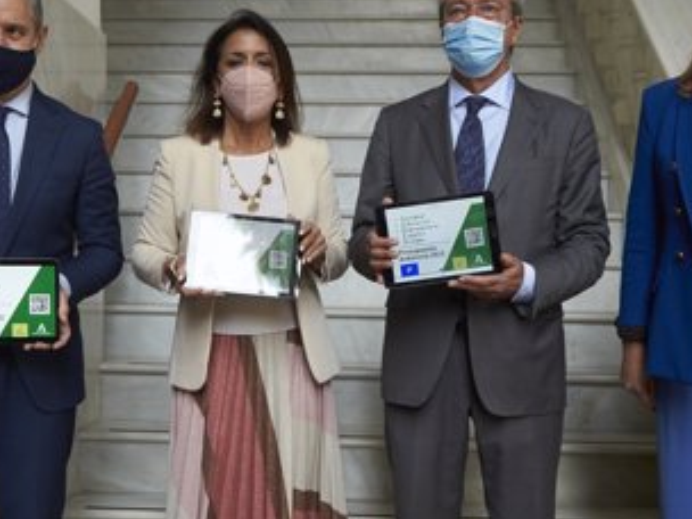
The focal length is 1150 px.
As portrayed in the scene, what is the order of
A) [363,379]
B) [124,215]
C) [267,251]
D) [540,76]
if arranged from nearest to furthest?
[267,251]
[363,379]
[124,215]
[540,76]

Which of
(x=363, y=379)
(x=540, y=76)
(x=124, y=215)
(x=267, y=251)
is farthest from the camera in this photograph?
(x=540, y=76)

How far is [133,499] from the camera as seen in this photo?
360 centimetres

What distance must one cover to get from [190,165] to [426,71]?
319 cm

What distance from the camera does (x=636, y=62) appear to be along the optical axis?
4659 millimetres

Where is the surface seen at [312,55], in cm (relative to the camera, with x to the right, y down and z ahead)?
(-17, -105, 600)

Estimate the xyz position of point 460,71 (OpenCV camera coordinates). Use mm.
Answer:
(272, -442, 2752)

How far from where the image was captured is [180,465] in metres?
2.74

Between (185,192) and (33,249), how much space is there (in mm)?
385

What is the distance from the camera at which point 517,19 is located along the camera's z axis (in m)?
2.75

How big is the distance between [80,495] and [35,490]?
3.18 ft

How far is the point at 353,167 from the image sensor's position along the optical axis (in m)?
5.05

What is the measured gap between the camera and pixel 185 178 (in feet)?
9.03

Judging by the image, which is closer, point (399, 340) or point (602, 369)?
point (399, 340)

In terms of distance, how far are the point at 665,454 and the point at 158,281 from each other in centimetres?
126

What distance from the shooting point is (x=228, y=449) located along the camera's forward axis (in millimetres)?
2714

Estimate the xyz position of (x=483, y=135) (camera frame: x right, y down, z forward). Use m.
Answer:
(0.33, -0.29, 2.76)

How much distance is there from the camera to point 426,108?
2801 mm

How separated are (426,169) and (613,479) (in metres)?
1.37

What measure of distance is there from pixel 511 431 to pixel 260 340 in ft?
2.07

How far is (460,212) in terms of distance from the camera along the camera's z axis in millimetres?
2503

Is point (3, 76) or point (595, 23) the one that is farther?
point (595, 23)
